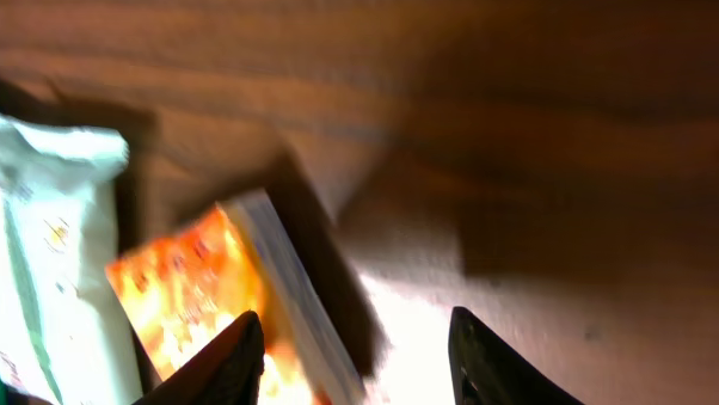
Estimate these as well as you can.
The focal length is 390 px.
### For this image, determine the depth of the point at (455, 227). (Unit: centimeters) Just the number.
10.9

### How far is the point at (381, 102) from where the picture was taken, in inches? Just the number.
4.3

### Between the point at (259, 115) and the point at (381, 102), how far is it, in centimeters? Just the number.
3.9

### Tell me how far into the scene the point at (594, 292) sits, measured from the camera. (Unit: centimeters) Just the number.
10.3

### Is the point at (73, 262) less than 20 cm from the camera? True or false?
True.

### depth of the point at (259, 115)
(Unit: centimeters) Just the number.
11.9

